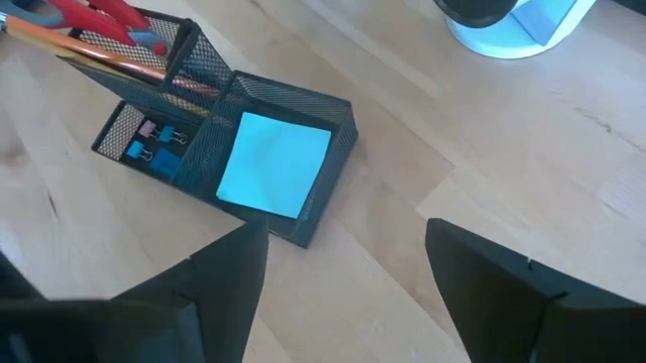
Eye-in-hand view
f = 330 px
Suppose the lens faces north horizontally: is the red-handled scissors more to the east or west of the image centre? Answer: west
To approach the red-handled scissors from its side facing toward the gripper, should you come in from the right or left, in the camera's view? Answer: right
